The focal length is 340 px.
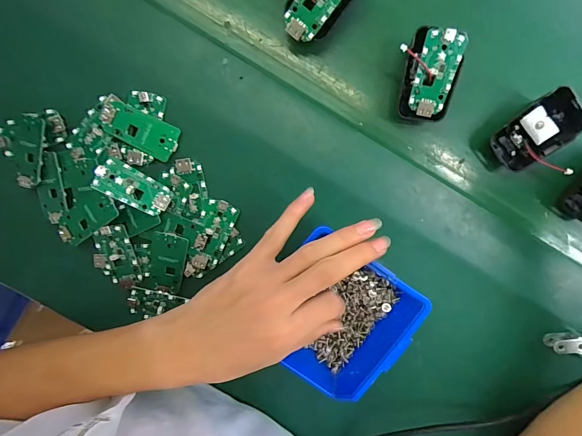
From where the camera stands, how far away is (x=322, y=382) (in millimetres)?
301

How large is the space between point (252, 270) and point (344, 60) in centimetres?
20.3

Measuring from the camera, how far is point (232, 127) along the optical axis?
30.5 cm

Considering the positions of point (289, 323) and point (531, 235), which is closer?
point (289, 323)

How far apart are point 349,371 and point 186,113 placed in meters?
0.272

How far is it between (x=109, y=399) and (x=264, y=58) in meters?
0.322

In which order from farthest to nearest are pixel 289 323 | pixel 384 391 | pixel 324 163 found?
1. pixel 384 391
2. pixel 324 163
3. pixel 289 323

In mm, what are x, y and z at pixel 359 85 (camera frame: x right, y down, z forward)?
(62, -120, 313)

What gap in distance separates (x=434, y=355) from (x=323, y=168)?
0.715 ft

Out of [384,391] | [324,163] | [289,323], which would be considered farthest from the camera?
[384,391]

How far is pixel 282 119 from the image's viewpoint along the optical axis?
1.000ft

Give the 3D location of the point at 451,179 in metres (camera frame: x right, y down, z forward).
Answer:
(0.151, -0.036, 0.320)

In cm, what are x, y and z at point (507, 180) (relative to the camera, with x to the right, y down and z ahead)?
(20.3, -3.6, 32.0)

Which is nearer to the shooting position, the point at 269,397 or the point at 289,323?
the point at 289,323

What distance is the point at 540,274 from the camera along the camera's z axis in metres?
0.334

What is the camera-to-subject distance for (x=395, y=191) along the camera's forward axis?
31.1 cm

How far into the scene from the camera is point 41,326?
74.4 cm

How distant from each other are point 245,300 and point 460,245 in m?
0.210

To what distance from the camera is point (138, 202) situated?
0.988 ft

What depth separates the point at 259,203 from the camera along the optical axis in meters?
0.316

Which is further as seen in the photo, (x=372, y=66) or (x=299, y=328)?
(x=372, y=66)

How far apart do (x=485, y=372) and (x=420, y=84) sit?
0.288 metres

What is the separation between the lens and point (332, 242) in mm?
243
